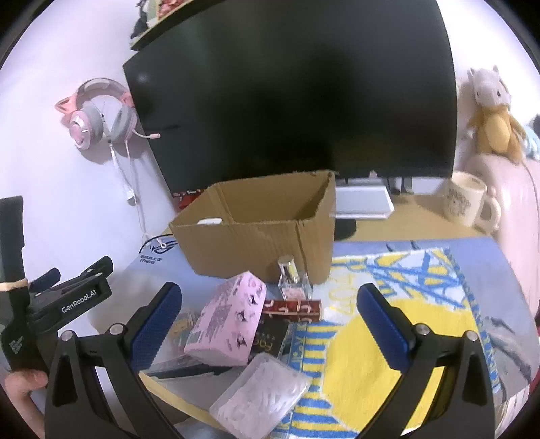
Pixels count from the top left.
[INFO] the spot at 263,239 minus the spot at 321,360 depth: 5.6 centimeters
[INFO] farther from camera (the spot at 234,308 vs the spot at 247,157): the spot at 247,157
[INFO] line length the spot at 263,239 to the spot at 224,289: 7.4 centimeters
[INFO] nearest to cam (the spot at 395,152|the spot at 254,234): the spot at 254,234
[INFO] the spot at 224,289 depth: 23.2 centimeters
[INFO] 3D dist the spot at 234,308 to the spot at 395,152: 32.8 centimeters
